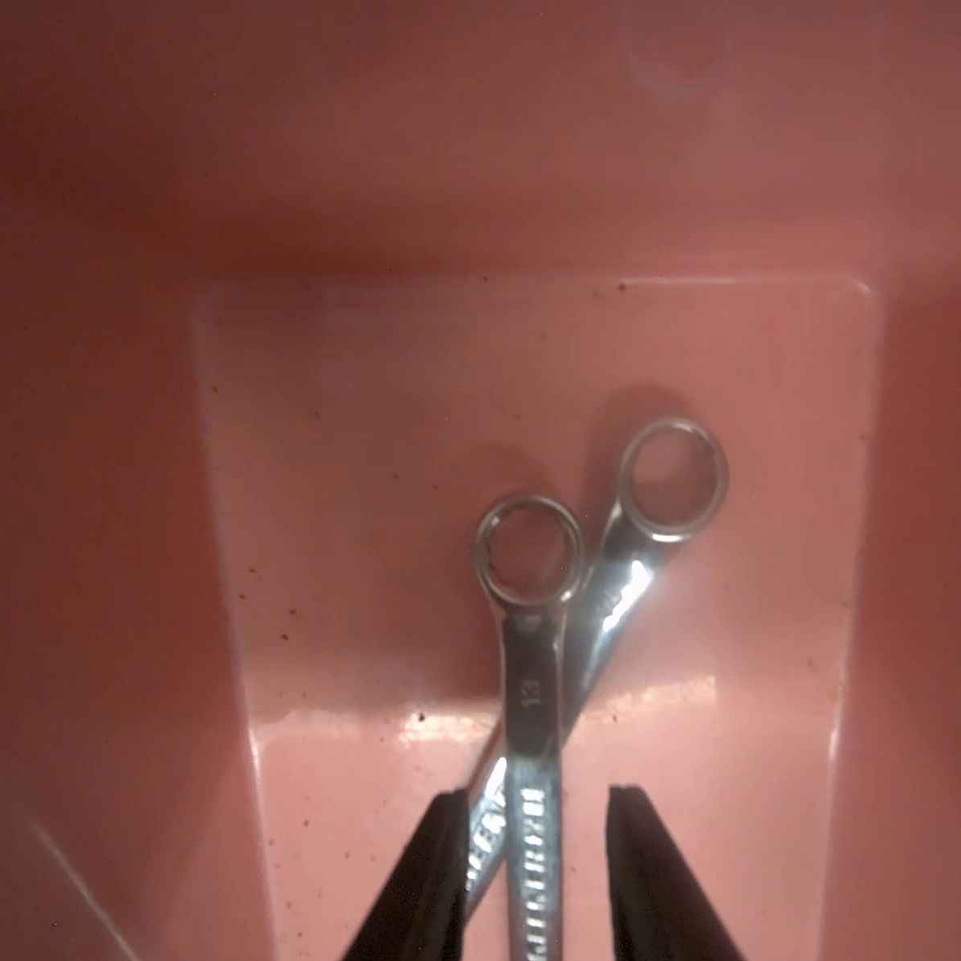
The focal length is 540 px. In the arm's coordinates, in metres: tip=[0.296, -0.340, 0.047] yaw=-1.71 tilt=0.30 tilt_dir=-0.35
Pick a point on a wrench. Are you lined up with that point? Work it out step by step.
Wrench: pixel (528, 672)
Going straight down, the gripper lands at: (540, 728)
Error right in the image ~ -0.003 m
Error up in the image ~ 0.012 m
Image right, in the arm's axes = (cos(yaw), sin(yaw)) = (cos(-1.71), sin(-1.71)) = (-0.139, -0.990)
Image up, in the arm's axes = (-sin(yaw), cos(yaw)) = (0.990, -0.139)
Move = error right * image right + error up * image up = -0.003 * (-0.139, -0.990) + 0.012 * (0.990, -0.139) = (0.012, 0.001) m
New position = tip + move = (0.296, -0.340) + (0.012, 0.001) = (0.308, -0.339) m
Distance to move = sqrt(0.012**2 + 0.001**2) = 0.012 m
Lined up (within 0.02 m)? 0.012 < 0.02, so yes
